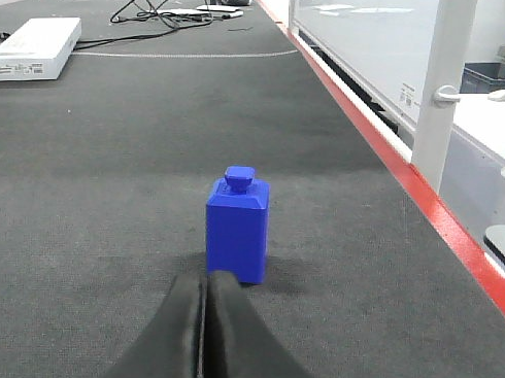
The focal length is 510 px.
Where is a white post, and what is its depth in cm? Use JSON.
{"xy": [437, 56], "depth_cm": 57.0}
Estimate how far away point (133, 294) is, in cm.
40.1
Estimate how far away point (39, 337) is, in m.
0.36
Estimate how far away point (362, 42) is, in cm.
92.1
